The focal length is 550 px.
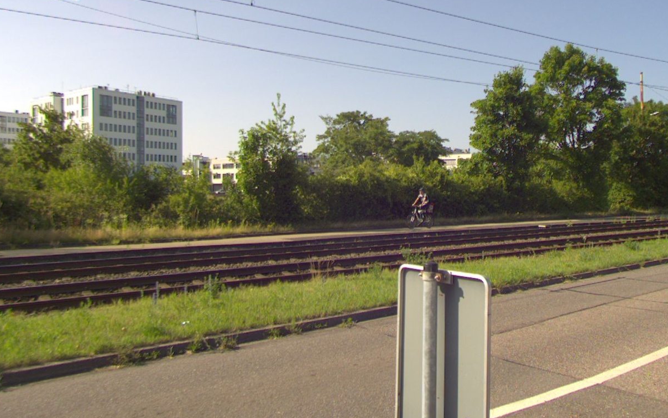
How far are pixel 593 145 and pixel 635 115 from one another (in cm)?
697

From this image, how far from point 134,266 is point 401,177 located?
1789 cm

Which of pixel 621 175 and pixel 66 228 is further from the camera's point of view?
pixel 621 175

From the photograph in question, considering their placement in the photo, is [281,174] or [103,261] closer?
[103,261]

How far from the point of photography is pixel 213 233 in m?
22.3

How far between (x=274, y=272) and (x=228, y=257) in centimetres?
343

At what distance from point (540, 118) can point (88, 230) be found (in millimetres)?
25642

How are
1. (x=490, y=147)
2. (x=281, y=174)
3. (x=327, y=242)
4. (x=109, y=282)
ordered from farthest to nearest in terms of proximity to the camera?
(x=490, y=147) > (x=281, y=174) > (x=327, y=242) > (x=109, y=282)

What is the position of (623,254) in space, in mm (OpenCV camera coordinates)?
(6835, 1026, 12712)

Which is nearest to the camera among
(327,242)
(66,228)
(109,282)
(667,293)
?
(667,293)

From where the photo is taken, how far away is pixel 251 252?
1581cm

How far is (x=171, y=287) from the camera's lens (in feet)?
35.3

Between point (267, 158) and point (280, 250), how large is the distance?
9147 millimetres

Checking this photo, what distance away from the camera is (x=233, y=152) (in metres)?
24.5

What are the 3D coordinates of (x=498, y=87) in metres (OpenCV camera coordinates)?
(10.16, -7.20, 33.21)

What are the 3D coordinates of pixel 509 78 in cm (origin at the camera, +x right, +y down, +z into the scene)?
(1077, -772, 3301)

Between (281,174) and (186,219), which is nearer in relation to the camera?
(186,219)

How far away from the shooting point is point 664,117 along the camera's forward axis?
44.6 meters

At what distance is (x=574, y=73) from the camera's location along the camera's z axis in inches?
1547

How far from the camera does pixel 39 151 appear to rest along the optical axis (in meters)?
35.9

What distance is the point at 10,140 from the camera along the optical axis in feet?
124

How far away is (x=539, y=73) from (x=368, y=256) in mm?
30483

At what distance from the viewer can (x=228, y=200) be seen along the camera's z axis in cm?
2522
